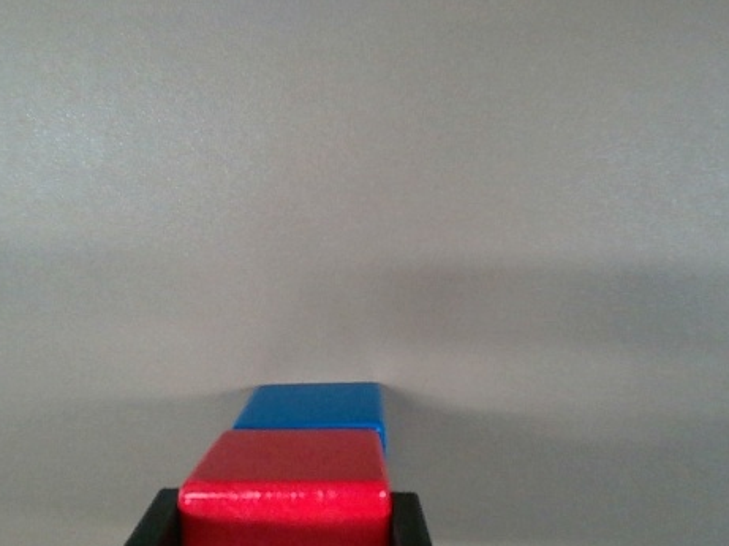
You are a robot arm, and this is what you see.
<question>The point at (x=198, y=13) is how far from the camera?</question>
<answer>The depth is 8.8 inches.</answer>
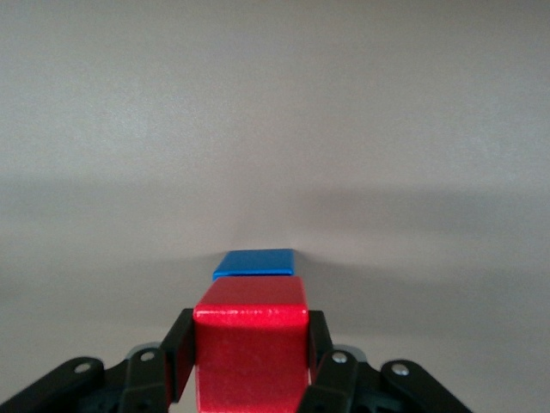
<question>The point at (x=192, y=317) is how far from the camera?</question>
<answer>The depth is 5.8 inches.</answer>
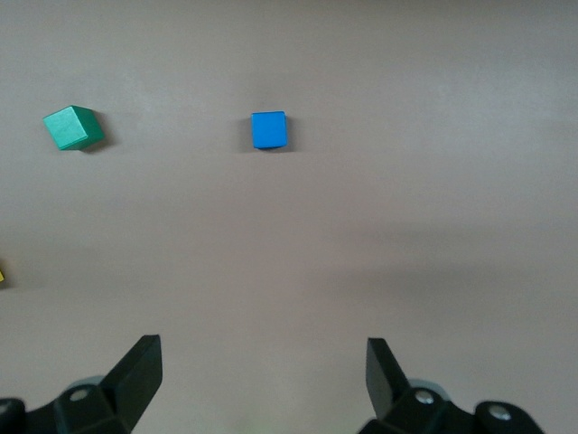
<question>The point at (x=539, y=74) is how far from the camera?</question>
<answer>The depth is 21.7 inches.</answer>
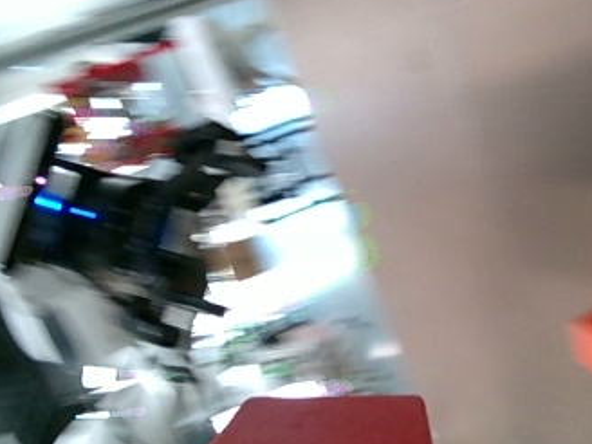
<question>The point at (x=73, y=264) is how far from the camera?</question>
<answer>The depth is 19.3 inches.</answer>
